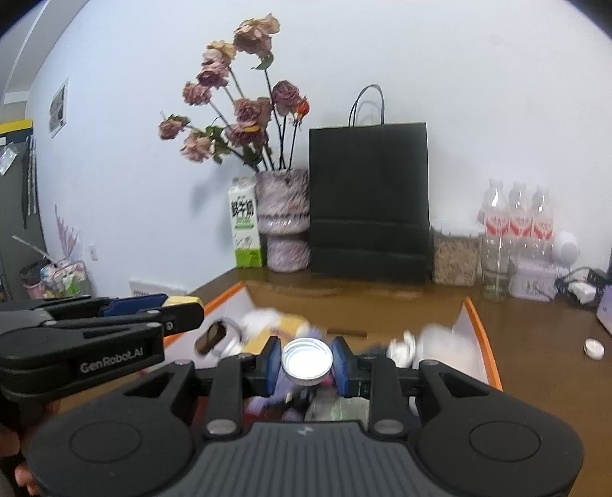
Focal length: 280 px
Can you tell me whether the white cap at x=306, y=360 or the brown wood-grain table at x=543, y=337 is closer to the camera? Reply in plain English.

Out of the white cap at x=306, y=360 and the brown wood-grain table at x=543, y=337, closest to the camera is the white cap.

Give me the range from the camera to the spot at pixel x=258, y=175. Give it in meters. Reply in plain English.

The camera sees the spot at pixel x=258, y=175 at a depth of 0.607 m.

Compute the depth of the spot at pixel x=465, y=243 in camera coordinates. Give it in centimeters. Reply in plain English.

The distance between the lens and the spot at pixel x=465, y=243 is 49.3 cm.

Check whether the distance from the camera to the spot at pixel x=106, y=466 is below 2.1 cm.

No

